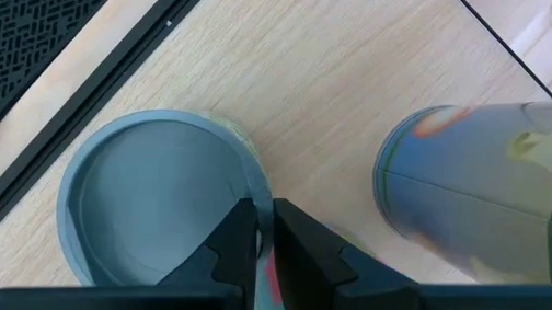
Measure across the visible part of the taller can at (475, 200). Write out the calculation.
Real span: about 6.0 cm
Opposite edges: (475, 107), (475, 277)
Span in the image = 277 - 107 = 170 px
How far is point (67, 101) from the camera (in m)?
0.182
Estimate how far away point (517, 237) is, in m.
0.088
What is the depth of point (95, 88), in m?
0.180
